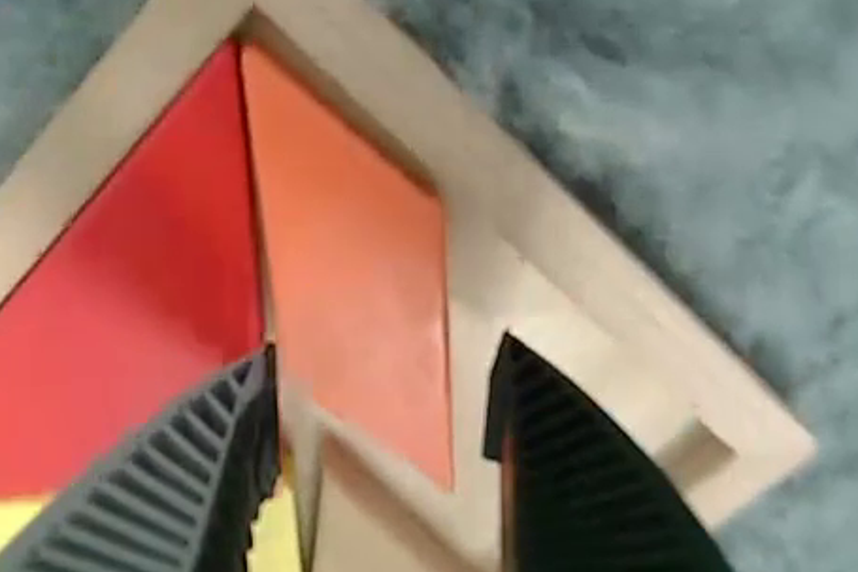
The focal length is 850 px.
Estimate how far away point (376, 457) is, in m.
0.14
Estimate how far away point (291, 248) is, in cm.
12.4
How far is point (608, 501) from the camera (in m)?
0.09
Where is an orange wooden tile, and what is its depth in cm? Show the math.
Location: (355, 233)
Endpoints: (270, 277), (443, 254)
Size in the image = √((443 - 270)² + (277 - 254)²) = 175 px
Real size ≈ 2.6 cm
Distance from the camera = focal length · real size / size in the image = 850 · 2.6 / 175 = 12.6 cm
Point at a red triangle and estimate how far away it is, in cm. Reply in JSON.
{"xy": [140, 302], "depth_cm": 12.6}
